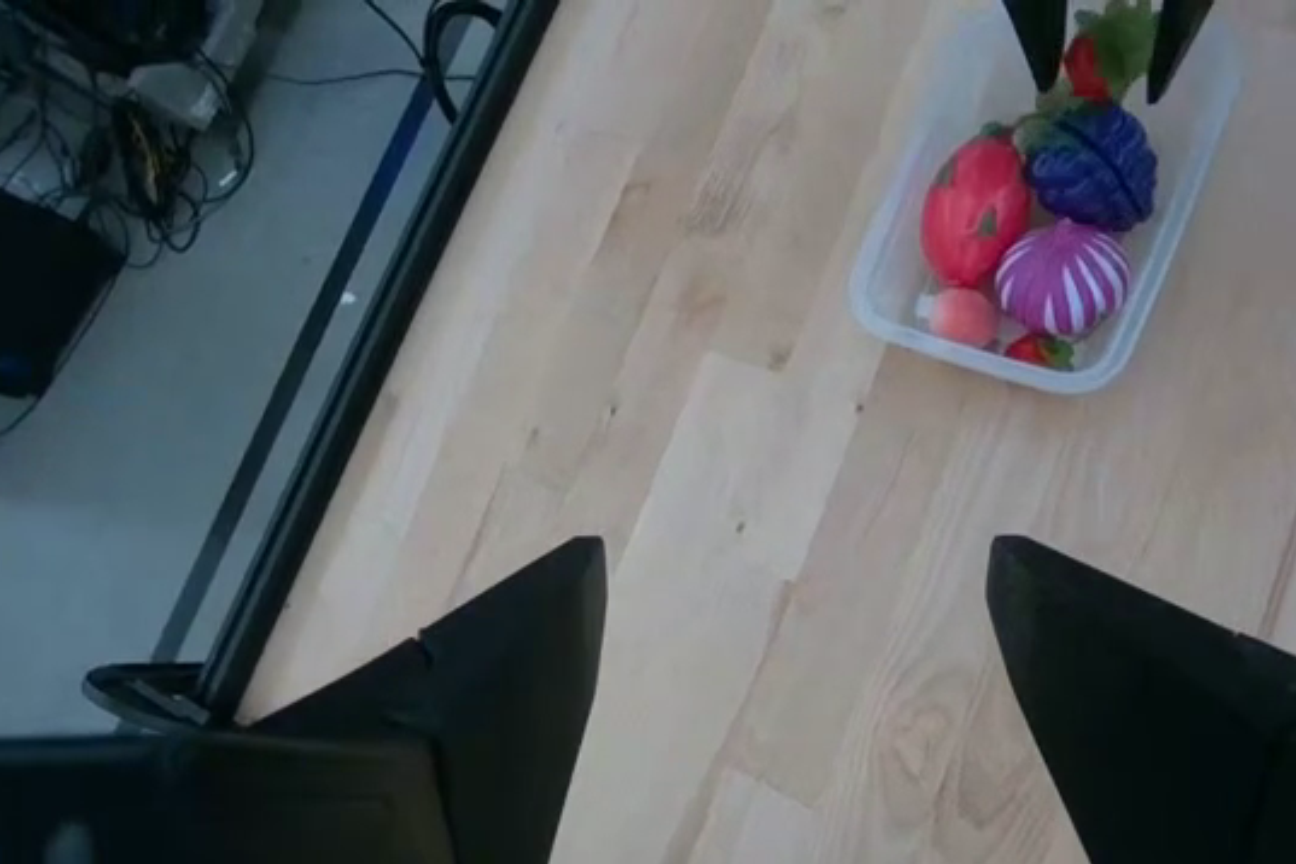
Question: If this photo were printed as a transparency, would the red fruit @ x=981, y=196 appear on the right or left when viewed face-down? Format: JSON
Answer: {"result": "left"}

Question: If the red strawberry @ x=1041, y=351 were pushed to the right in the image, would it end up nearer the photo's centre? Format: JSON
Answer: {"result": "no"}

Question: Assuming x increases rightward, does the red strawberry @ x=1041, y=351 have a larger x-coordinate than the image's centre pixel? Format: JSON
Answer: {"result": "yes"}

